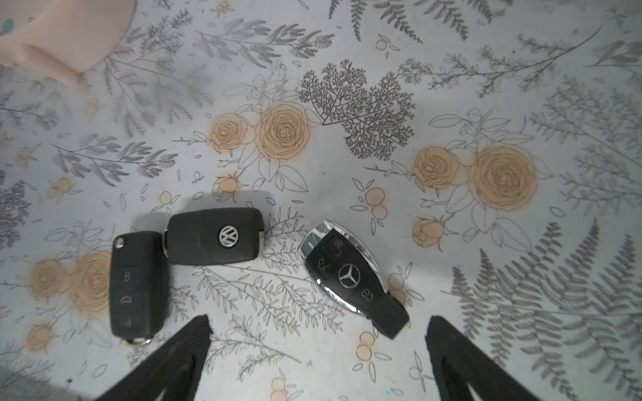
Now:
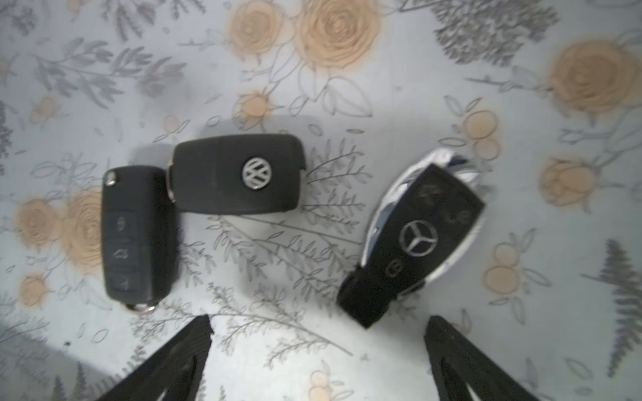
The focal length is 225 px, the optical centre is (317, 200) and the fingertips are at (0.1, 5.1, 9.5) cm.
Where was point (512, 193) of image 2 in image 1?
[397, 240]
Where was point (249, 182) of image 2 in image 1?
[223, 242]
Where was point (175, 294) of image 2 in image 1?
[166, 328]
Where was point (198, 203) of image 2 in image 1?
[186, 258]
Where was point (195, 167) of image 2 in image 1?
[185, 233]
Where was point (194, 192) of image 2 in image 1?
[184, 251]
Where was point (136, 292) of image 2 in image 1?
[137, 329]
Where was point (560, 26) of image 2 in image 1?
[415, 137]
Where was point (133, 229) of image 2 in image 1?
[137, 279]
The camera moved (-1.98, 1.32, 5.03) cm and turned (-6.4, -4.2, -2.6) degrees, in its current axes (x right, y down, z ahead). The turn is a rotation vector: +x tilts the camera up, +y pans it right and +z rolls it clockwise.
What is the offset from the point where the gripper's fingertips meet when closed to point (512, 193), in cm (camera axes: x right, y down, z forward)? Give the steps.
Match in image 1: (397, 240)
Lens distortion: small
Corrected for the turn = (397, 240) rotated by (6.4, 4.2, 2.6) degrees = (413, 219)
Parallax in x = 413 - 512 = -99 px
Pixels from centre = 413 - 317 = 96 px
Depth = (focal length * move right - pixels from centre * move ahead) / parallax = (225 * (-1.98) - 96 * 5.03) / (-99) = (-445.5 - 482.88) / (-99) = -928.38 / (-99) = 9.4 cm
Right of the camera = (x - centre x) * depth / focal length = (512 - 317) * 9.4 / 225 = 8.1 cm
Down from the camera = (y - centre y) * depth / focal length = (193 - 200) * 9.4 / 225 = -0.3 cm
From the fingertips = (right, down, depth) - fingertips = (8.1, -0.3, 9.4) - (0.1, 5.1, 9.5) = (8.0, -5.4, -0.1) cm
Would closing now pinch that exact spot? no
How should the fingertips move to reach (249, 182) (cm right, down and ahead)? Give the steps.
Match in image 1: (223, 242)
Lens distortion: small, but non-square pixels can throw off triangulation
Estimated depth ≈ 9.6 cm
Right of the camera = (x - centre x) * depth / focal length = (249 - 317) * 9.6 / 225 = -2.9 cm
Down from the camera = (y - centre y) * depth / focal length = (182 - 200) * 9.6 / 225 = -0.8 cm
From the fingertips = (right, down, depth) - fingertips = (-2.9, -0.8, 9.6) - (0.1, 5.1, 9.5) = (-3.0, -5.9, 0.1) cm
Would closing now pinch that exact spot? no
